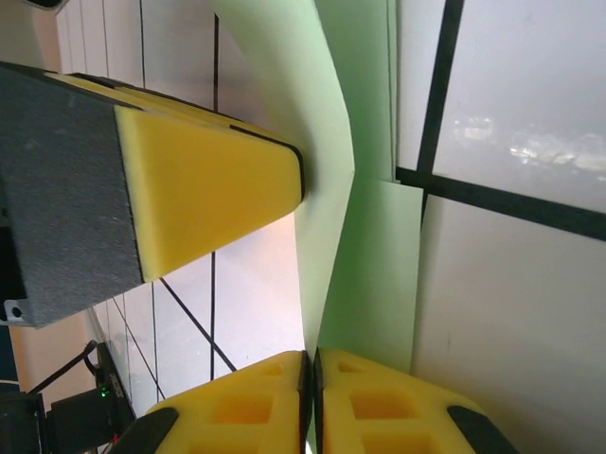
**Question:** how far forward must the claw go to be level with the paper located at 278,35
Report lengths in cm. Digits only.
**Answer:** 3.6

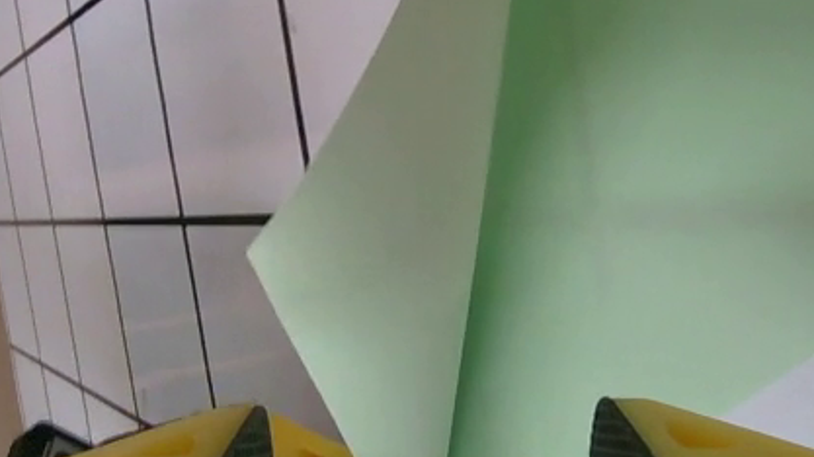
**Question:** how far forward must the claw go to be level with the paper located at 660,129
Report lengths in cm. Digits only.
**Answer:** 5.2

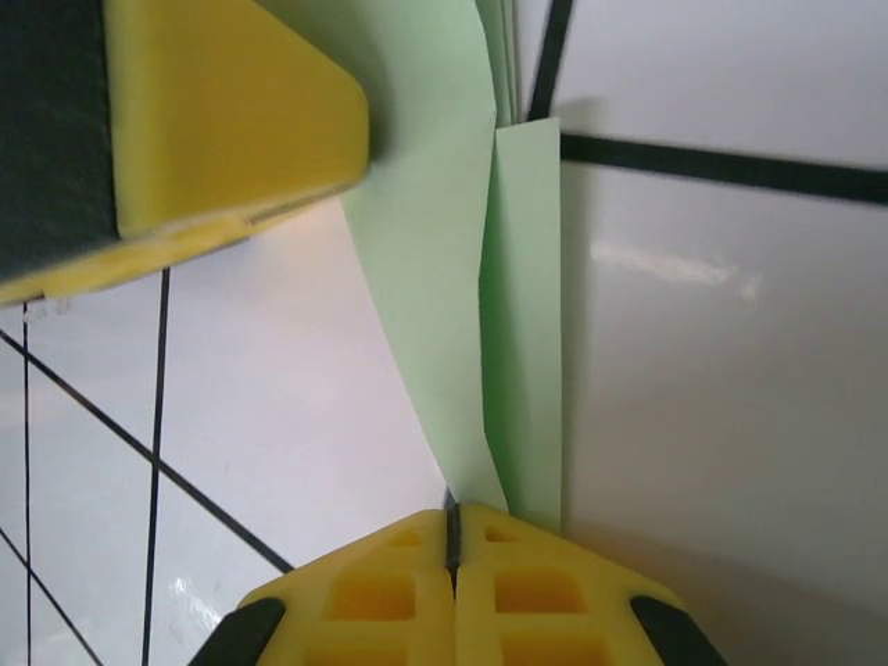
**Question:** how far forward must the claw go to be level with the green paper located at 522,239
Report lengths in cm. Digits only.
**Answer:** 1.2

